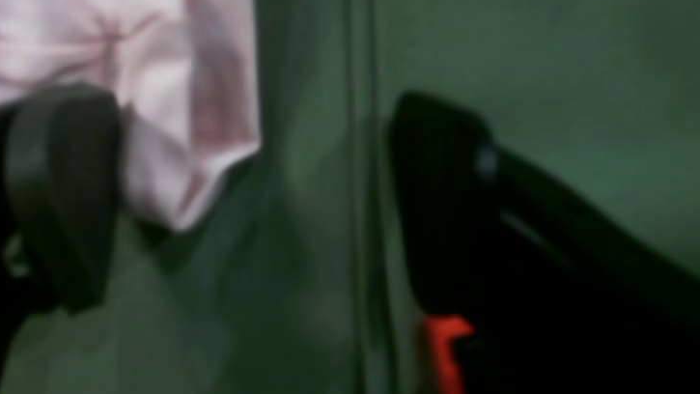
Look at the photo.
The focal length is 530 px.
1. Can you tell how far the surface at [624, 120] is from the camera?
[A] 1.2 in
[B] 2.0 in
[C] 5.2 in
[D] 3.2 in
C
2. For this image, is the camera closer to the surface at [111, 8] or not, when compared with the surface at [354, 364]?
[A] No
[B] Yes
B
3. Depth check: is the surface at [657, 195] in front of the surface at [215, 140] from the camera's point of view?
[A] No
[B] Yes
A
